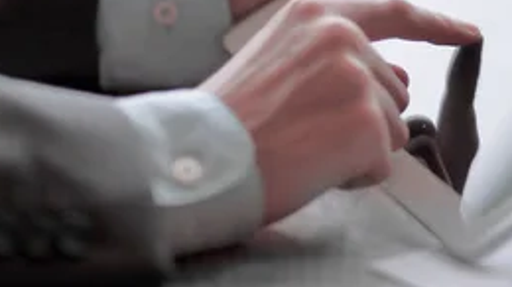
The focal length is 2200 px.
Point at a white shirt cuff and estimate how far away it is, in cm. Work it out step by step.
Pixel: (197, 170)
Edges: (166, 93), (231, 244)
Apparent size = √((231 - 166)² + (244 - 93)²) = 164 px
Physical size ≈ 7.1 cm
Distance = focal length · physical size / apparent size = 2200 · 7.1 / 164 = 95.2 cm
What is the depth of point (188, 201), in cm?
92.9
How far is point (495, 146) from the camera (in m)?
0.973
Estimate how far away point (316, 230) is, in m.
0.986
